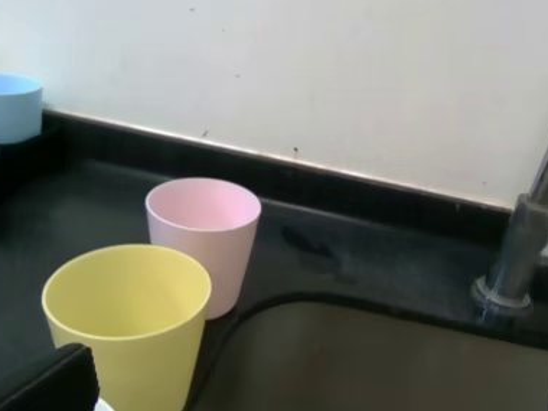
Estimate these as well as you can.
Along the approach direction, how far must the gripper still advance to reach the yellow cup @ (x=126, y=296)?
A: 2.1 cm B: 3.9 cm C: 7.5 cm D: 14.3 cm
D: 14.3 cm
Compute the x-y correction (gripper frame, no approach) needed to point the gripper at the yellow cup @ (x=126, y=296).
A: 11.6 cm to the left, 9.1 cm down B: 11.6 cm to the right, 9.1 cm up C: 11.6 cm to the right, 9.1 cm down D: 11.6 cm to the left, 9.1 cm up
A: 11.6 cm to the left, 9.1 cm down
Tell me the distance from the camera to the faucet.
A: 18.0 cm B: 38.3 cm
B: 38.3 cm
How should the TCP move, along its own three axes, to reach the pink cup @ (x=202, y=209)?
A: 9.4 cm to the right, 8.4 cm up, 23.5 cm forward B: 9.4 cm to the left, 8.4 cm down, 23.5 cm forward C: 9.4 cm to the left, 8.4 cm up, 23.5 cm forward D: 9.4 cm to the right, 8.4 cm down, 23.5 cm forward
B: 9.4 cm to the left, 8.4 cm down, 23.5 cm forward
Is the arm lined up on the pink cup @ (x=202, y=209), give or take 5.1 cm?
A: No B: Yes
A: No
